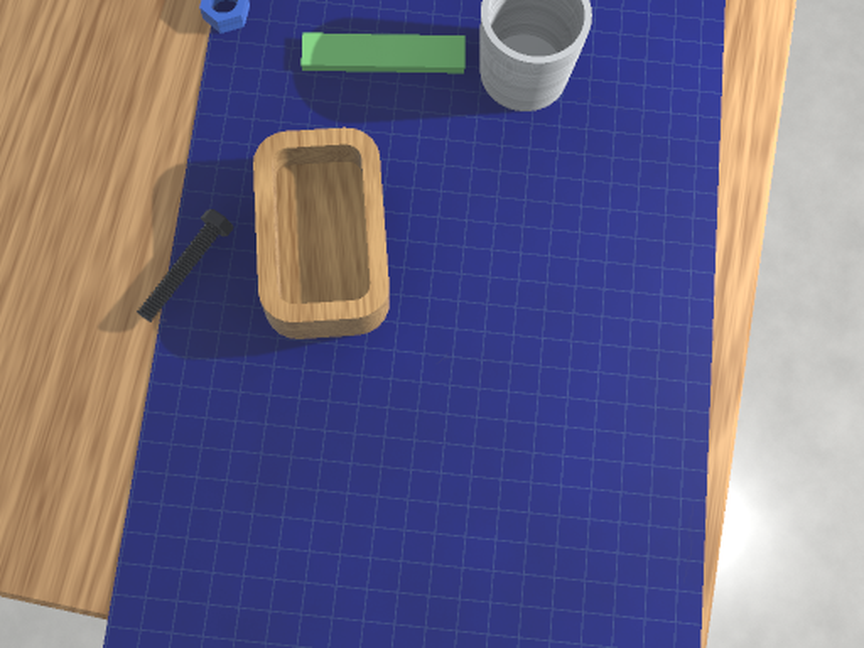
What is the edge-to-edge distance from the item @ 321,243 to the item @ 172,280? 1.1 cm
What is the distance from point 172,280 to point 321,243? 6.4 cm
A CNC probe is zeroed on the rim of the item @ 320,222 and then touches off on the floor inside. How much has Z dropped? 1.8 cm
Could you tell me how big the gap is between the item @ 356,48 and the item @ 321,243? 4.0 cm
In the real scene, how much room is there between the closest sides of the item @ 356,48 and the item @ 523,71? 0.7 cm
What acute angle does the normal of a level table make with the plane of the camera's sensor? 74 deg
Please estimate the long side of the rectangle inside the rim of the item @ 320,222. 6.9 cm
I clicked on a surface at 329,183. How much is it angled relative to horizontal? 0 deg
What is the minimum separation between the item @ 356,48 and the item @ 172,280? 7.9 cm
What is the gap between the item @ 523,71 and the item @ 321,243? 6.0 cm
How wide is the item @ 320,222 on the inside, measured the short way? 3.7 cm
